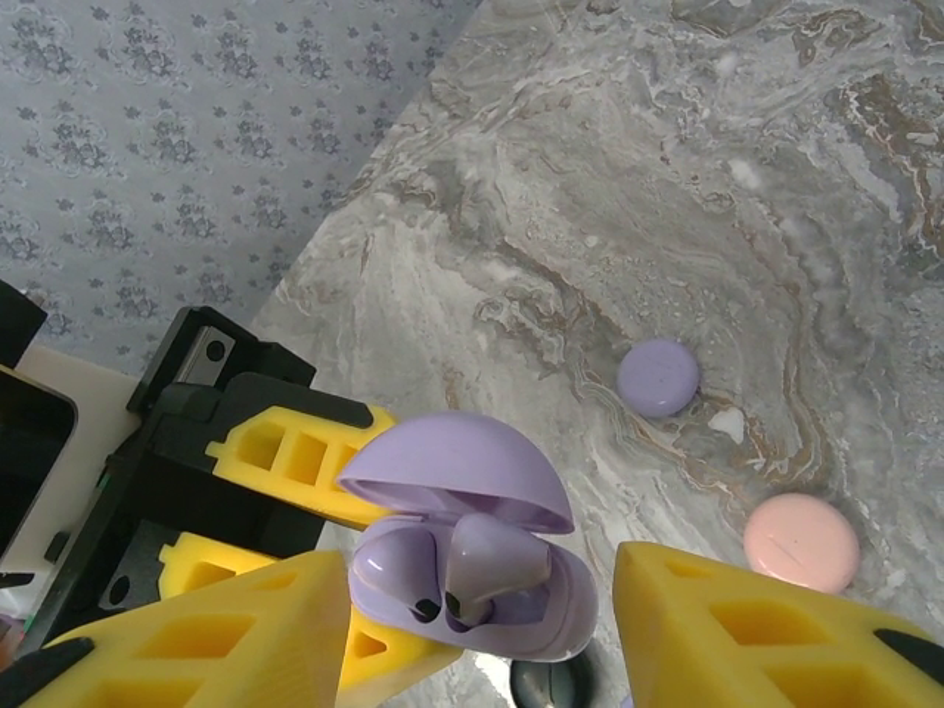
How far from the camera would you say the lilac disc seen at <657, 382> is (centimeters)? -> 34.6cm
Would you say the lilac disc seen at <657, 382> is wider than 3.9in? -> No
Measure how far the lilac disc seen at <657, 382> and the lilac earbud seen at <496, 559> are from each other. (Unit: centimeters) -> 27.7cm
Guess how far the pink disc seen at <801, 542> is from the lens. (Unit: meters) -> 0.271m
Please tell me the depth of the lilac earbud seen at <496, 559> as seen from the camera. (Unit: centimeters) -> 9.0cm
